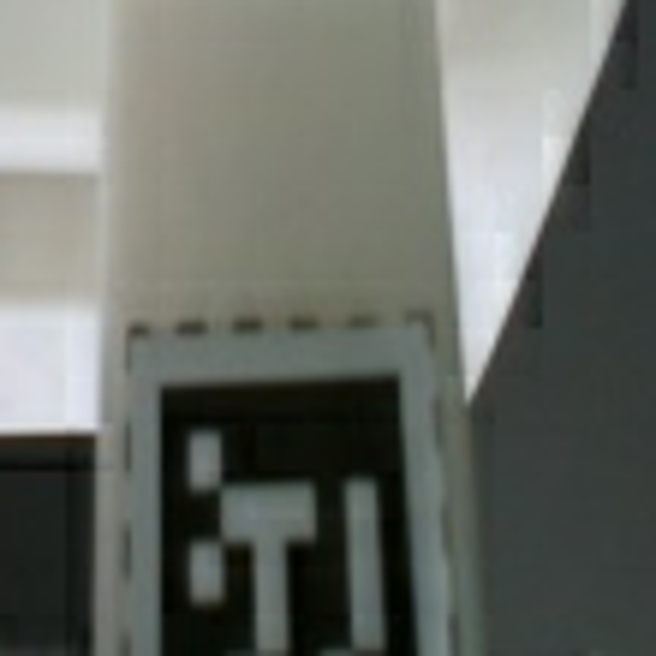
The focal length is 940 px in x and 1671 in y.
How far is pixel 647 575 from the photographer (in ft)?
0.909

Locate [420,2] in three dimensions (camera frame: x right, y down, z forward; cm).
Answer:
(0.8, -1.6, 8.0)

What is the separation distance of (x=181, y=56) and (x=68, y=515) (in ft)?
0.519

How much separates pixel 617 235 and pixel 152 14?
0.138 meters

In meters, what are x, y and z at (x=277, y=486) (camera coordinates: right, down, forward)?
(-0.004, 0.007, 0.073)

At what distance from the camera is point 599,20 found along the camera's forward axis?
122 mm

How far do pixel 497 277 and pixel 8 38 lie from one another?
7.5 centimetres

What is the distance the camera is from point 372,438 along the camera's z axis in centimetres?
7.5

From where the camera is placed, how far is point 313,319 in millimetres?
75

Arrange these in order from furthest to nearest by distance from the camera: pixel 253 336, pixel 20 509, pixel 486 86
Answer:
1. pixel 20 509
2. pixel 486 86
3. pixel 253 336

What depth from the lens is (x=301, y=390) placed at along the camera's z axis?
0.074 m

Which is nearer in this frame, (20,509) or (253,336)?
(253,336)

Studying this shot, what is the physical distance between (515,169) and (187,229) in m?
0.071

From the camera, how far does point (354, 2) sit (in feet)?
0.261

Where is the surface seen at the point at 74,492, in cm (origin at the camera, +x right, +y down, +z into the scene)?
(-5.9, 2.2, 21.7)

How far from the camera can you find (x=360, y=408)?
0.075m

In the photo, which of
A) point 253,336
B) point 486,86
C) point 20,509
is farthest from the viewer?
point 20,509

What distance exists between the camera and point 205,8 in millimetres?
78

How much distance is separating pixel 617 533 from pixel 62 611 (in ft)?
0.481

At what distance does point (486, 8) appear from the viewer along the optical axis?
0.390 feet

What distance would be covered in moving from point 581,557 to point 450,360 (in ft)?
0.658

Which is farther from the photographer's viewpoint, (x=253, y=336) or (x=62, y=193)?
(x=62, y=193)
